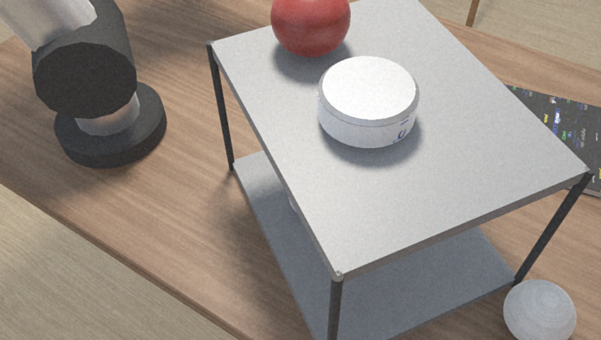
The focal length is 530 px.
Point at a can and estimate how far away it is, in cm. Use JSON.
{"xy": [367, 102], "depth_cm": 42.9}
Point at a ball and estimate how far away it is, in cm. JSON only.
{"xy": [539, 311], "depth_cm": 50.1}
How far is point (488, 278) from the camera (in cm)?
57.5
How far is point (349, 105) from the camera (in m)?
0.428
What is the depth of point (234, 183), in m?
0.679
